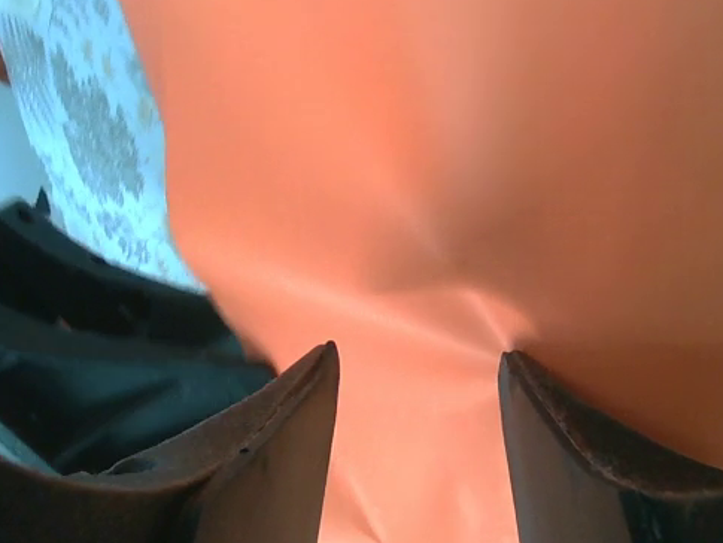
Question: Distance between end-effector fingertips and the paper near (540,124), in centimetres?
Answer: 6.5 centimeters, roughly.

